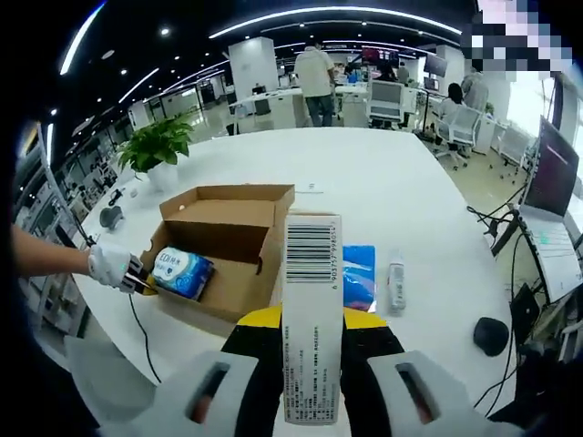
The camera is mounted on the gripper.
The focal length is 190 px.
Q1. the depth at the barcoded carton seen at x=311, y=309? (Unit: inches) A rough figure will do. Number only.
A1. 3

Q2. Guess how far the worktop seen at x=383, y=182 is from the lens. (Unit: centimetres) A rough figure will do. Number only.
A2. 53

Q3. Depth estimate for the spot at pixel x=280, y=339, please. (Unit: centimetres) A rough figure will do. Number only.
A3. 8

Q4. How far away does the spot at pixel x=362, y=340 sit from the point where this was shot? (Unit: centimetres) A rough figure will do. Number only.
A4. 7

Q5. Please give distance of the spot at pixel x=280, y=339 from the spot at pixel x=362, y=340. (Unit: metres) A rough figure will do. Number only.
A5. 0.04

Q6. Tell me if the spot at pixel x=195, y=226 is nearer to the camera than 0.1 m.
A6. No.

